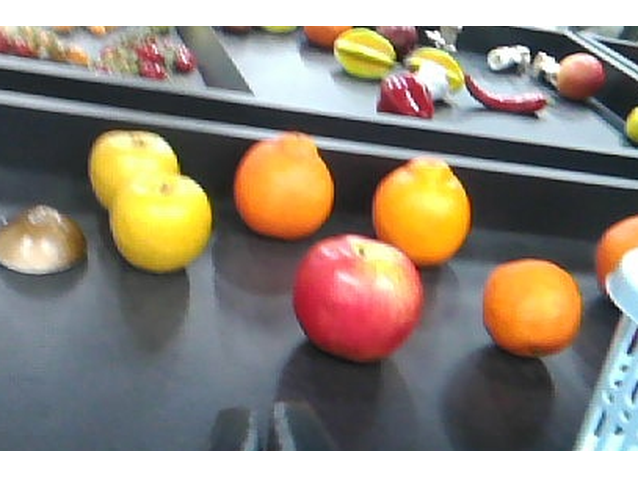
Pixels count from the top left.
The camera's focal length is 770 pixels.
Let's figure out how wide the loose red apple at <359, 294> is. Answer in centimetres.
about 9.6 centimeters
